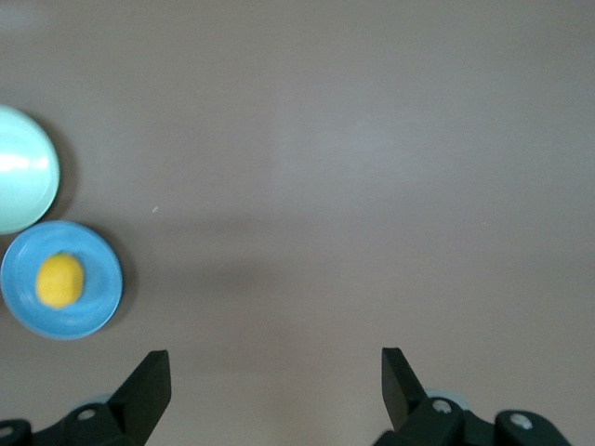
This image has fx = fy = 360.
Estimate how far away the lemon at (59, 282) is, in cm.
58.0
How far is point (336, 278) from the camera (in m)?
0.617
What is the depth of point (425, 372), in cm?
64.1
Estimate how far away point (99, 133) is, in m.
0.583
